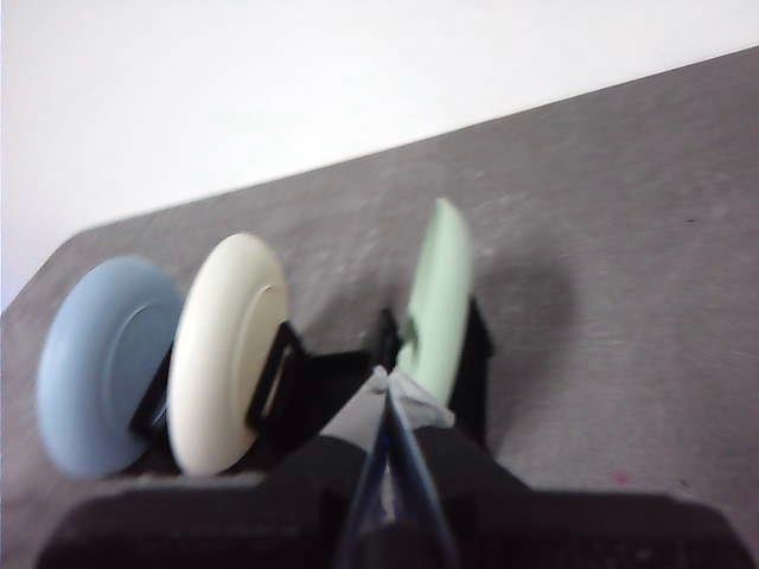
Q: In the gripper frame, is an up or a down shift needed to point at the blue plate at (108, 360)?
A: down
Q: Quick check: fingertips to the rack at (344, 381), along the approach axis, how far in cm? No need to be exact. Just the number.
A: 33
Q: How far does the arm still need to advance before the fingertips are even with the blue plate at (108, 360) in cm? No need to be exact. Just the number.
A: 28
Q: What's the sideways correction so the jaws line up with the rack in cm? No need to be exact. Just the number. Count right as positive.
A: -4
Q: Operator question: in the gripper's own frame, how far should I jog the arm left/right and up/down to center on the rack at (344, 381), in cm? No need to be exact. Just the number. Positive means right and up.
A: [-4, -20]
